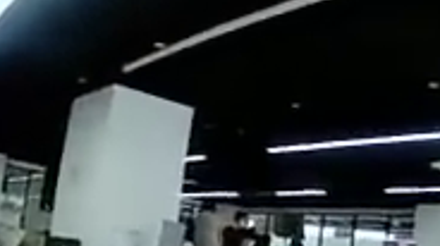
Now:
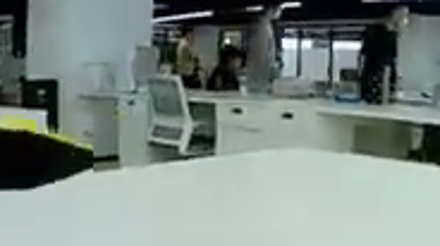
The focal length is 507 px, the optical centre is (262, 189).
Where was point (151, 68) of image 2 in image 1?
[175, 244]
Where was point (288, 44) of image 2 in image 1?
[310, 231]
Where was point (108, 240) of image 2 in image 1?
out of view
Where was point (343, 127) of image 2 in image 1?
out of view
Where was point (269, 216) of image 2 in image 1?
out of view
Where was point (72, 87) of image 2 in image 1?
out of view
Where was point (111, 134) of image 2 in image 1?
out of view
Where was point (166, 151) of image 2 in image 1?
out of view
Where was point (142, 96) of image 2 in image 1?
out of view
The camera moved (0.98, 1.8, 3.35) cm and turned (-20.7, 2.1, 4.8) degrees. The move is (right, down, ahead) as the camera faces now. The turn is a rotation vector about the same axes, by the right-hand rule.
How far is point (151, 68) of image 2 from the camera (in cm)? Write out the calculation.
Same point in image 1: (175, 244)
Lens distortion: too large to triangulate
Depth ~ 412.1 cm
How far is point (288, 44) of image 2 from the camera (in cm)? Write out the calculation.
Same point in image 1: (310, 231)
Lens distortion: too large to triangulate
Depth ~ 502.4 cm
